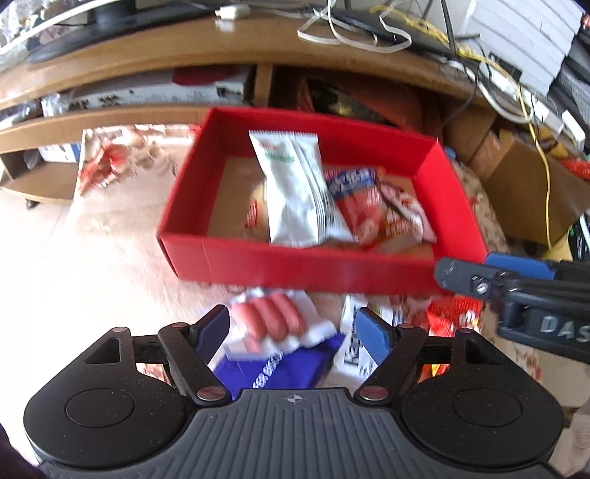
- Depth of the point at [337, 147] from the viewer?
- around 31.2 centimeters
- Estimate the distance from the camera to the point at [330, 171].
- around 32.7 centimeters
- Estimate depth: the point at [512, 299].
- around 8.3 centimeters
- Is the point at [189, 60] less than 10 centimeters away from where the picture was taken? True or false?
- false
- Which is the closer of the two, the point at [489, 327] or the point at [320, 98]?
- the point at [489, 327]
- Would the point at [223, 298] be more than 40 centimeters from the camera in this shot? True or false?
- false
